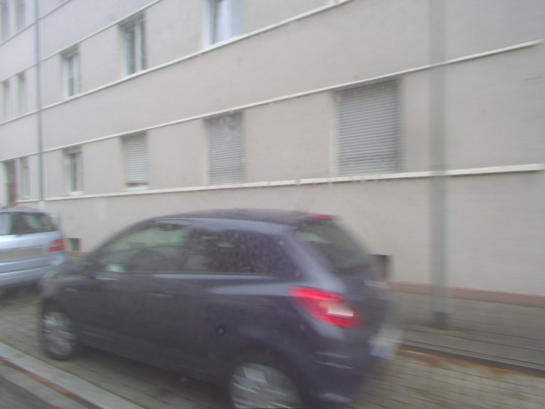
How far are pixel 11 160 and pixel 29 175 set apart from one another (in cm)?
195

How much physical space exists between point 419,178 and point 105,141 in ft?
27.9

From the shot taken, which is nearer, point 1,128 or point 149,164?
point 149,164

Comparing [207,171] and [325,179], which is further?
[207,171]

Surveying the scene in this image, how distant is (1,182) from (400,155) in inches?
601

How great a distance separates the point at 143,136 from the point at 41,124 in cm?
523

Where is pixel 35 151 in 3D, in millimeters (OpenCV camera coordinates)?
(-8450, -1803, 11932)

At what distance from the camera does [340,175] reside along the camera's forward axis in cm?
608

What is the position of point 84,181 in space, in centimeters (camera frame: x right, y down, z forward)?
(-573, -67, 1021)

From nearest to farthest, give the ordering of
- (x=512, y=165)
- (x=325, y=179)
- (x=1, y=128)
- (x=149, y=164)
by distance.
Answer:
(x=512, y=165) → (x=325, y=179) → (x=149, y=164) → (x=1, y=128)

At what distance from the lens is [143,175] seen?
901cm

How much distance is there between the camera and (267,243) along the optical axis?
2.29m

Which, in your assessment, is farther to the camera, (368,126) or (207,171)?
(207,171)

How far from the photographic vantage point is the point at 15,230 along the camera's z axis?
5983mm

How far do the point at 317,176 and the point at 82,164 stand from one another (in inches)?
310

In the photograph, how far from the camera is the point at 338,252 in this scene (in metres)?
2.96

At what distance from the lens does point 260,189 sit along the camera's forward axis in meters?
6.85

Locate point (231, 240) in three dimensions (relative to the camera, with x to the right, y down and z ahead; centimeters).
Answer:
(-29, 25, 239)

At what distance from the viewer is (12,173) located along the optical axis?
13.7m

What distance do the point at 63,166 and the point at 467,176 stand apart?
11.5 meters

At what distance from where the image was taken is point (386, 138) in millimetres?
5655

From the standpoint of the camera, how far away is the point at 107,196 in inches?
376

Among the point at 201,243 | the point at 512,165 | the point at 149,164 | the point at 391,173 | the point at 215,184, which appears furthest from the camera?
the point at 149,164
